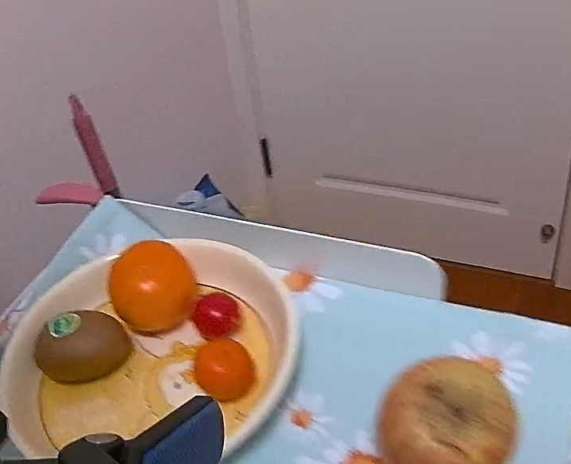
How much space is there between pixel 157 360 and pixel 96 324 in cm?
4.7

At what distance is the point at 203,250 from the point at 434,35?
91.5 centimetres

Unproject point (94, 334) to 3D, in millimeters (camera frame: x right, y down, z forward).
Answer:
(-123, 63, 364)

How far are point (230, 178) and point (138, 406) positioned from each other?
1216 millimetres

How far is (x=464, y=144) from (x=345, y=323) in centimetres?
99.3

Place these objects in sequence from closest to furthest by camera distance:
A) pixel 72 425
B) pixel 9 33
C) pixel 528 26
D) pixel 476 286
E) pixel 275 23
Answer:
pixel 72 425 < pixel 9 33 < pixel 528 26 < pixel 275 23 < pixel 476 286

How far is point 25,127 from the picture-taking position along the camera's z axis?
3.005 ft

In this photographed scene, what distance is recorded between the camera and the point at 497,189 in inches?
51.63

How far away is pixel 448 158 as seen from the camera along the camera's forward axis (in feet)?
4.32

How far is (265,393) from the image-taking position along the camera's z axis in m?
0.34

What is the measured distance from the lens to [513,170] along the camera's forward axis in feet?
4.13

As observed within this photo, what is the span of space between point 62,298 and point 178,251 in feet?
0.32

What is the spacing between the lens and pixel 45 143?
965 millimetres

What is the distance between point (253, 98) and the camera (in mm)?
1458

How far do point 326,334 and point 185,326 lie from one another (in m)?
0.10

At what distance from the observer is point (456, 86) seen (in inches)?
47.30

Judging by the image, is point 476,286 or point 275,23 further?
point 476,286

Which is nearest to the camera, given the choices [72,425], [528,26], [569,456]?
[569,456]

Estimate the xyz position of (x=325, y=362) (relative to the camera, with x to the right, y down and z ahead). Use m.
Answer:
(0.024, 0.081, 0.367)

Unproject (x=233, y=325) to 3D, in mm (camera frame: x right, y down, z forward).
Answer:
(-34, 59, 379)

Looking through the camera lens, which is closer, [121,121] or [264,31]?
[121,121]

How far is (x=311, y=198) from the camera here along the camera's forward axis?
5.179 feet

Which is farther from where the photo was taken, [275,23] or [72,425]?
[275,23]
